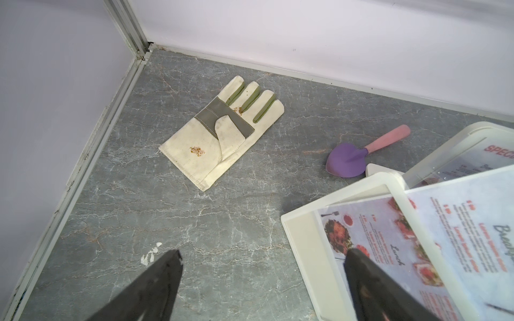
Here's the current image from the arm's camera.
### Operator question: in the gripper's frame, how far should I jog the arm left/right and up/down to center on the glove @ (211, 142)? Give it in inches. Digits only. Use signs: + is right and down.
-3.9, 2.2

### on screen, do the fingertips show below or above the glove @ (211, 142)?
below

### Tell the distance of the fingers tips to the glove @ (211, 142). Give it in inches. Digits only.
12.2

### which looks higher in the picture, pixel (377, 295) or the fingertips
the fingertips

